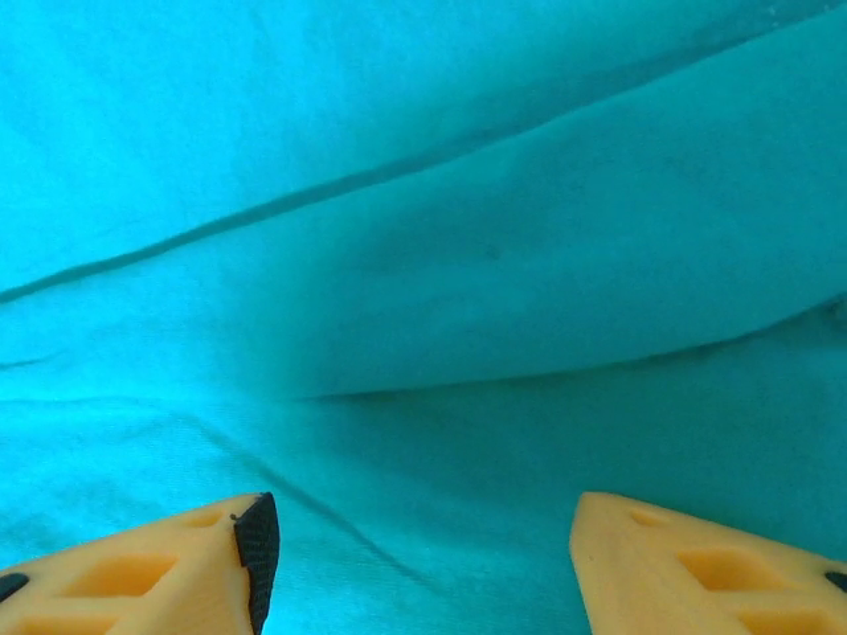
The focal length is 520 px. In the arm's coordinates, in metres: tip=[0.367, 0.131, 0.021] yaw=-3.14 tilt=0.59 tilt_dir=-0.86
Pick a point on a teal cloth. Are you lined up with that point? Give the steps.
Teal cloth: pixel (433, 270)
Spot straight below the gripper: (448, 500)
Gap right in the picture ≈ -0.003 m
Gap up in the picture ≈ 0.046 m
Picture right, in the arm's axes = (cos(yaw), sin(yaw)) = (cos(-3.14), sin(-3.14)) = (-1.000, -0.002)
Picture up, in the arm's axes = (-sin(yaw), cos(yaw)) = (0.002, -1.000)
Move = gap right * picture right + gap up * picture up = -0.003 * (-1.000, -0.002) + 0.046 * (0.002, -1.000) = (0.003, -0.046) m
Target = tip + move = (0.367, 0.131) + (0.003, -0.046) = (0.370, 0.085) m
Length of the move = sqrt(0.003^2 + (-0.046)^2) = 0.046 m
Lined up (within 0.02 m)? 0.046 >= 0.02, so no
